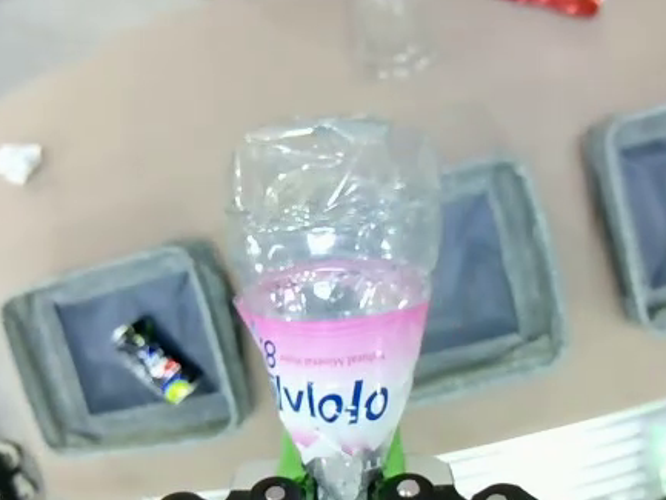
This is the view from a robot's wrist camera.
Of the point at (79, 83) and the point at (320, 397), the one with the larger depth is the point at (79, 83).
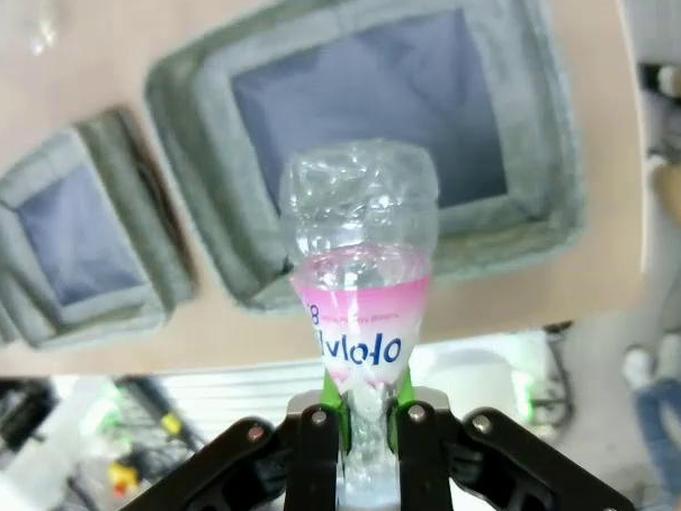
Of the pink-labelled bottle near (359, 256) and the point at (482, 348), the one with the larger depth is the point at (482, 348).
